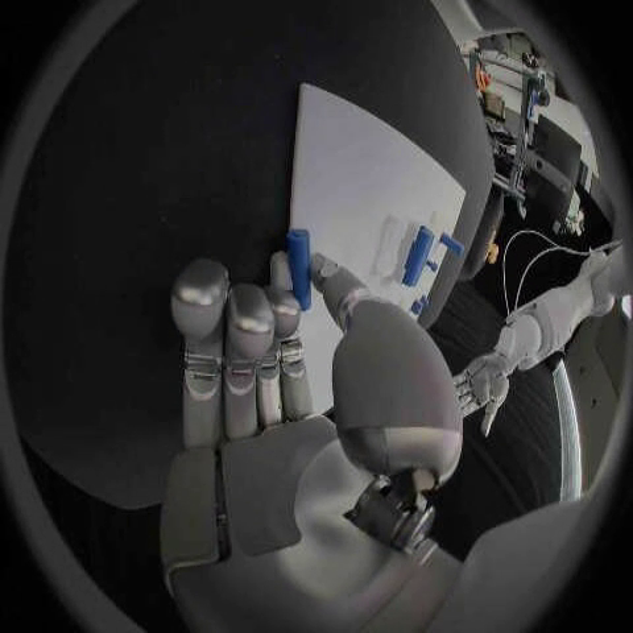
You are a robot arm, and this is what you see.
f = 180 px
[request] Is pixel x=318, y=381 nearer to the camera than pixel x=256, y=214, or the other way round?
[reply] pixel x=256, y=214
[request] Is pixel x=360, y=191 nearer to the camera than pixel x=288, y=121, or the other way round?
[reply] pixel x=288, y=121
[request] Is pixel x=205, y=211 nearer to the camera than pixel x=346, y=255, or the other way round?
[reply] pixel x=205, y=211
